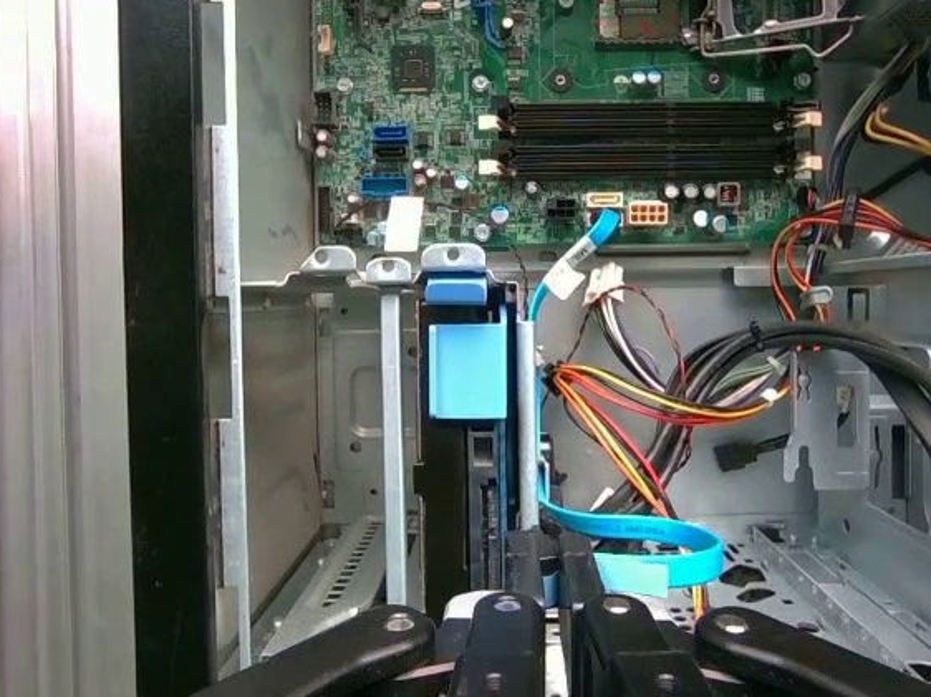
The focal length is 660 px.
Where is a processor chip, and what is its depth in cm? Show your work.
Position in the image: (641, 0)
Edges: (598, 3), (681, 3)
Span in the image = 681 - 598 = 83 px
True span ≈ 4.0 cm
Distance = focal length * true span / span in the image = 660 * 4.0 / 83 = 31.8 cm
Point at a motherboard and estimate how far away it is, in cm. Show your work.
Position in the image: (519, 76)
Edges: (313, 75), (814, 75)
Span in the image = 814 - 313 = 501 px
True span ≈ 24.2 cm
Distance = focal length * true span / span in the image = 660 * 24.2 / 501 = 31.9 cm
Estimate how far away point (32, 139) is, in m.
0.333
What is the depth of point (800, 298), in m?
0.303
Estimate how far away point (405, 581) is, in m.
0.184
